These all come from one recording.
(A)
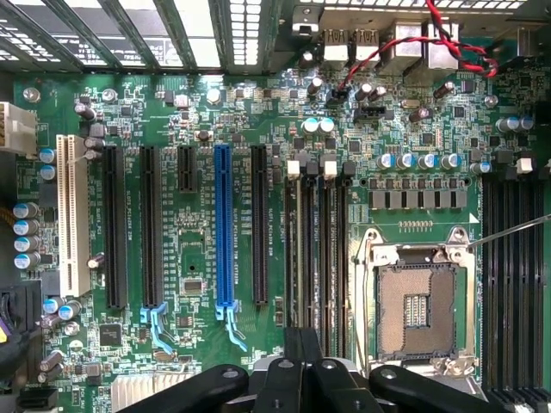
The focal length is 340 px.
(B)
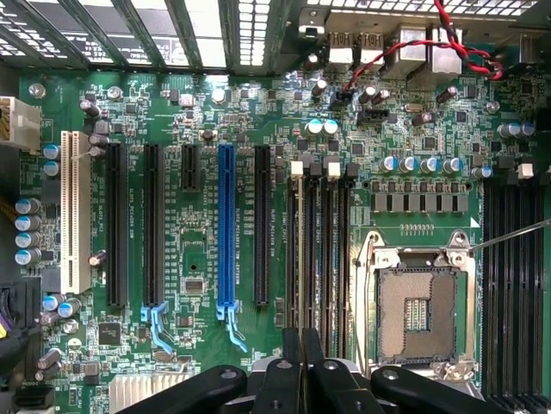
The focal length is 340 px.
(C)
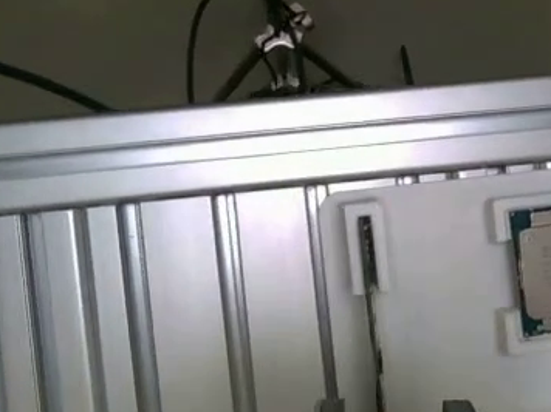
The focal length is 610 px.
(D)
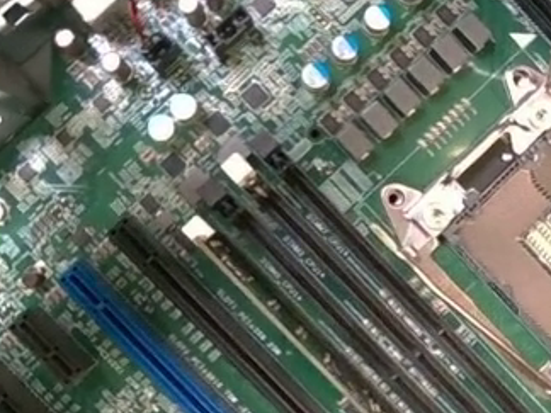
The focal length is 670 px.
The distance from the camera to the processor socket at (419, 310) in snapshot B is 209 mm.
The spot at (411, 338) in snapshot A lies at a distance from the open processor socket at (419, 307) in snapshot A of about 20 mm.
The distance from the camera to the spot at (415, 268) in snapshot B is 209 mm.
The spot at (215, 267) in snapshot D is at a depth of 216 mm.
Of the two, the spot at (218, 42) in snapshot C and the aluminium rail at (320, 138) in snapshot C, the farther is the spot at (218, 42) in snapshot C.
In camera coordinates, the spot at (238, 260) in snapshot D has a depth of 213 mm.
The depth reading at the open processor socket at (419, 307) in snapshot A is 209 mm.
